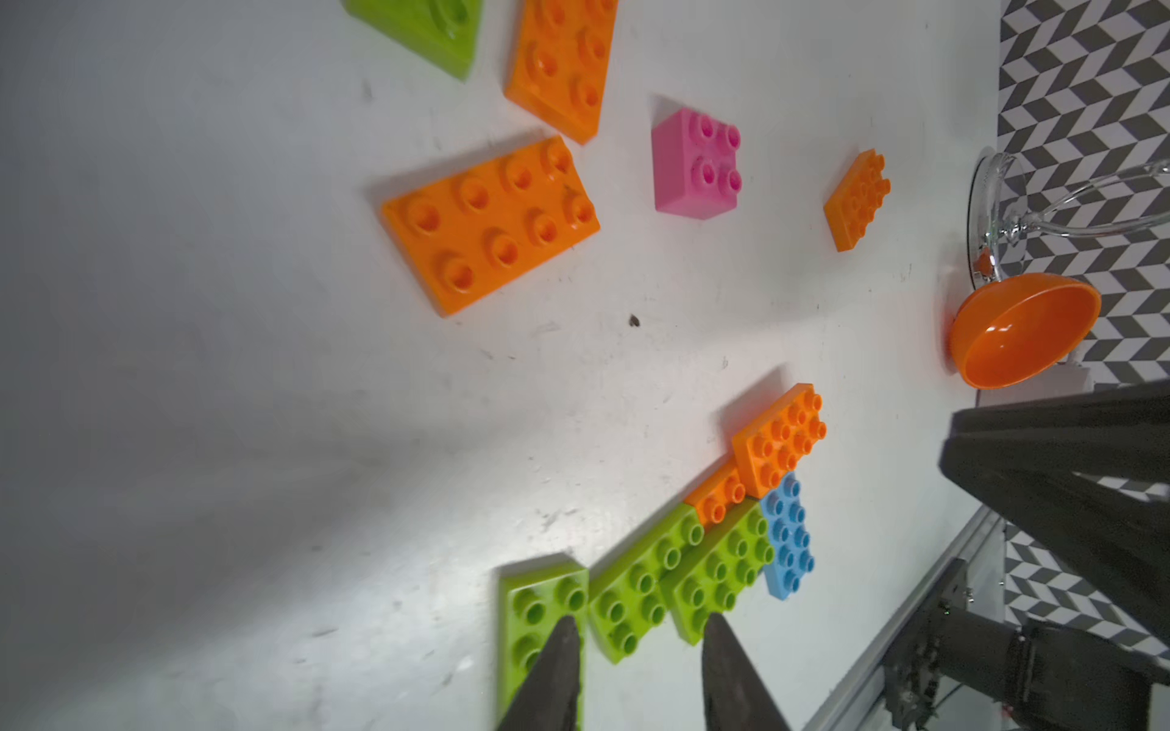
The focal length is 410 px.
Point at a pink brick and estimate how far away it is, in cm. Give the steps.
Location: (696, 143)
Opposite edges: (654, 165), (735, 162)
Apparent size = √((735 − 654)² + (165 − 162)²) = 81 px
Actual size ≈ 3.5 cm
Distance = focal length × actual size / apparent size = 410 × 3.5 / 81 = 17.7 cm
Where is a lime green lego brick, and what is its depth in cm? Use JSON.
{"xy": [627, 605], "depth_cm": 16.5}
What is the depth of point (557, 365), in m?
0.154
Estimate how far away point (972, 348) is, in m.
0.371
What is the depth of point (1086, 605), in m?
0.537
